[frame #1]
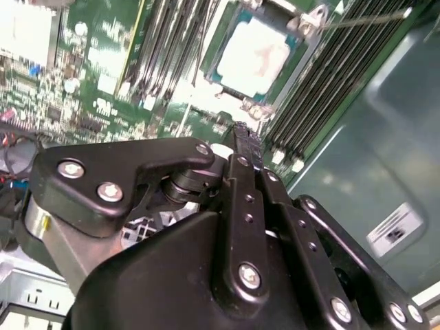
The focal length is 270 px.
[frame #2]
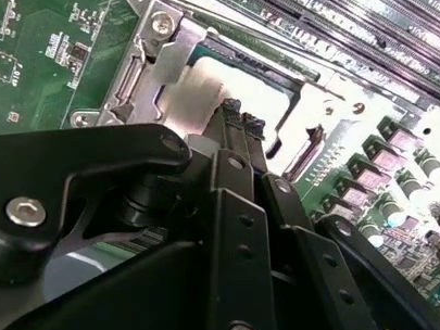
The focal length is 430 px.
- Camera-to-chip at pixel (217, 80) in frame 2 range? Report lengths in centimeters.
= 15.5
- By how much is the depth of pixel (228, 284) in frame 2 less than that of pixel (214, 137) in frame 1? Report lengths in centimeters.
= 17.1
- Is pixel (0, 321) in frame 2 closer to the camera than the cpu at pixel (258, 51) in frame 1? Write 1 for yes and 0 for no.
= 1
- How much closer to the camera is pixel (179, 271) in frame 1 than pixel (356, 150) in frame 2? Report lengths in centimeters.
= 11.9
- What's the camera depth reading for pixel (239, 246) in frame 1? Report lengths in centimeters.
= 6.9
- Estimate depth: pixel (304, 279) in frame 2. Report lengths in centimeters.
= 8.9
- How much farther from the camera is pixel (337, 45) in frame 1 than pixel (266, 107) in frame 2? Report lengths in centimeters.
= 3.6
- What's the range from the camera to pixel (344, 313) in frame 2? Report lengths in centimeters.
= 7.9
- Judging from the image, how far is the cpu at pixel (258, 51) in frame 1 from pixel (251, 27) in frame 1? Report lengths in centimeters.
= 1.7
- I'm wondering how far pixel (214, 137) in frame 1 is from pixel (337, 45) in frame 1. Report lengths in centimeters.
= 11.9
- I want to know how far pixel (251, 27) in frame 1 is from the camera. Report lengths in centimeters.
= 18.6
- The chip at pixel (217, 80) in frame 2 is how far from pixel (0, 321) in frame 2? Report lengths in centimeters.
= 11.2
